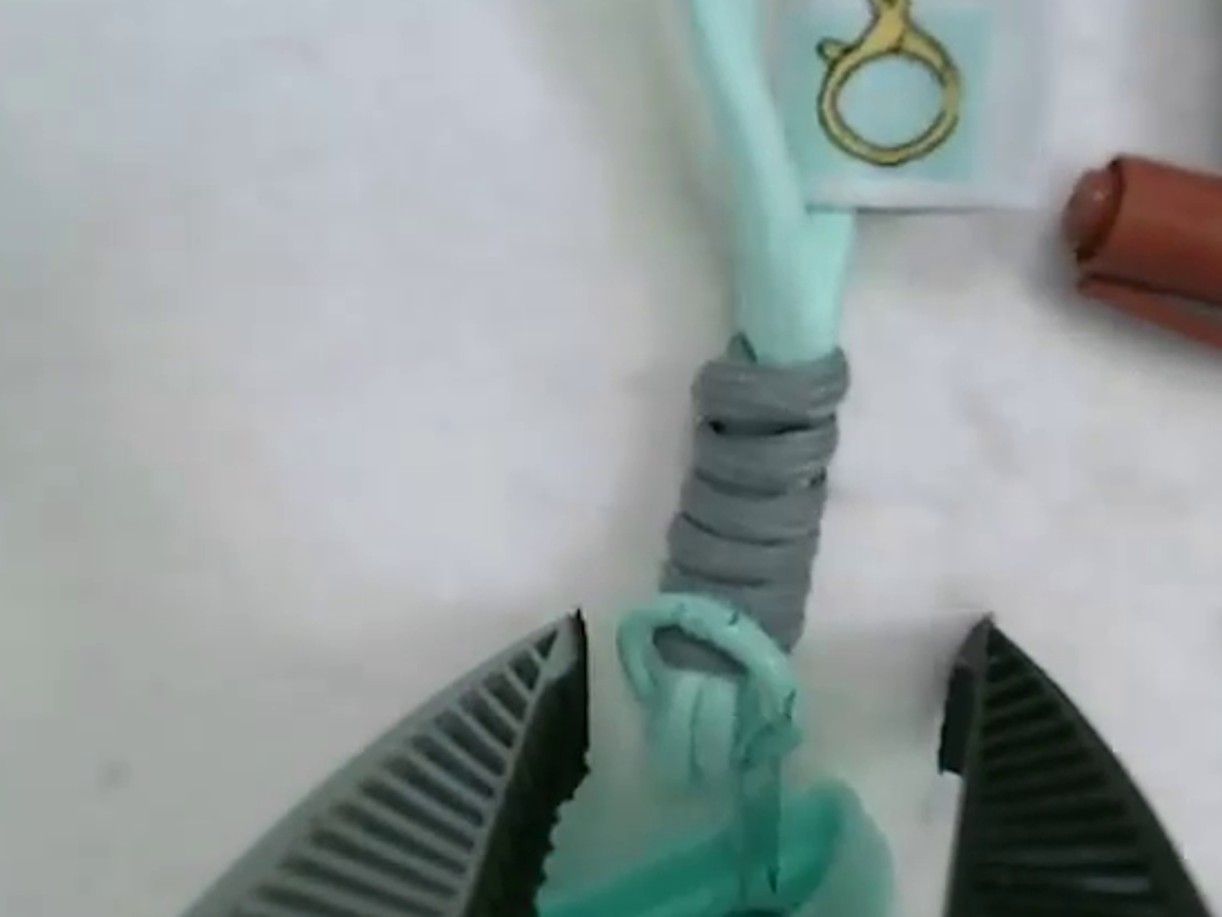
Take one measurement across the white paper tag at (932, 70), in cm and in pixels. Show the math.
Real size ≈ 2.9 cm
Opposite edges: (781, 70), (1046, 70)
Size in pixels = 1046 - 781 = 265 px
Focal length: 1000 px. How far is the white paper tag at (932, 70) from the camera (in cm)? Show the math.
Distance from the camera = focal length * real size / size in pixels = 1000 * 2.9 / 265 = 10.9 cm
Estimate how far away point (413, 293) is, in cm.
13.6
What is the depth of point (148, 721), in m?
0.159
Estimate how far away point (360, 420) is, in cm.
14.1
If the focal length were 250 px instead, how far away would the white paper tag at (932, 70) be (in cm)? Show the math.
Distance from the camera = focal length * real size / size in pixels = 250 * 2.9 / 265 = 2.7 cm
